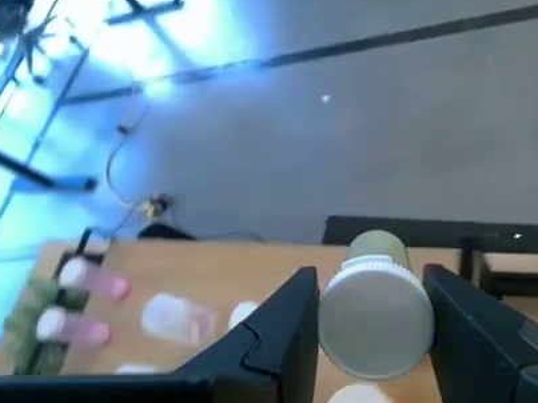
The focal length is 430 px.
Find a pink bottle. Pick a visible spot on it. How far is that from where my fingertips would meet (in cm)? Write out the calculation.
Where the fingertips would meet: at (375, 284), depth: about 10.9 cm
Pink bottle: at (82, 275), depth: about 43.3 cm
Ahead = object depth - fingertip depth = 43.3 - 10.9 = 32.4 cm
Right of the fingertips: about -26.3 cm
Down from the fingertips: about 4.7 cm
Distance = sqrt(ahead^2 + right^2 + down^2) = sqrt(32.4^2 + (-26.3)^2 + 4.7^2) = 42.0 cm
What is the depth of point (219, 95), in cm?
211.2
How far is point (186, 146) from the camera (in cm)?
205.0
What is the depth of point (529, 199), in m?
1.267
